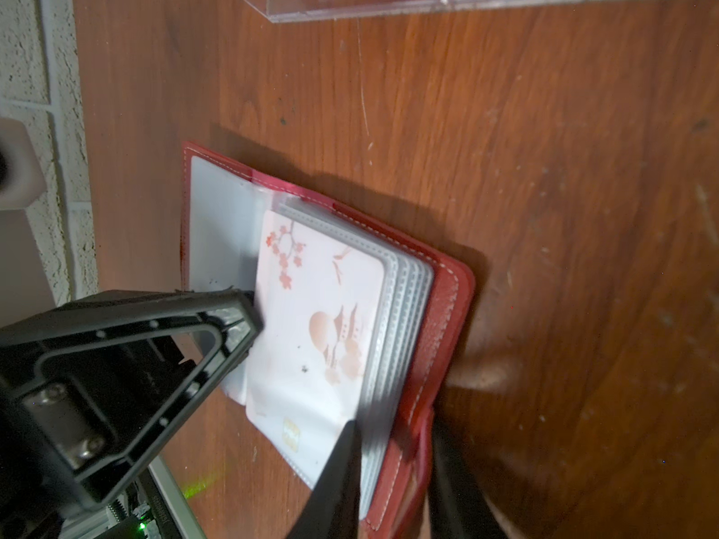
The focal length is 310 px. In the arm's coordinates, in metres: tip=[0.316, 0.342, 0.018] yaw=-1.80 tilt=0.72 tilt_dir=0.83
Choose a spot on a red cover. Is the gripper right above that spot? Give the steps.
Red cover: at (404, 479)
Going straight down, the gripper lands at: (391, 435)
Error right in the image ~ 0.003 m
Error up in the image ~ -0.015 m
Image right, in the arm's axes = (cos(yaw), sin(yaw)) = (cos(-1.80), sin(-1.80)) = (-0.227, -0.974)
Image up, in the arm's axes = (-sin(yaw), cos(yaw)) = (0.974, -0.227)
Move = error right * image right + error up * image up = 0.003 * (-0.227, -0.974) + (-0.015) * (0.974, -0.227) = (-0.015, 0.000) m
Target = tip + move = (0.316, 0.342) + (-0.015, 0.000) = (0.301, 0.342) m
Length of the move = sqrt((-0.015)**2 + 0.000**2) = 0.015 m
Lined up (within 0.02 m)? 0.015 < 0.02, so yes
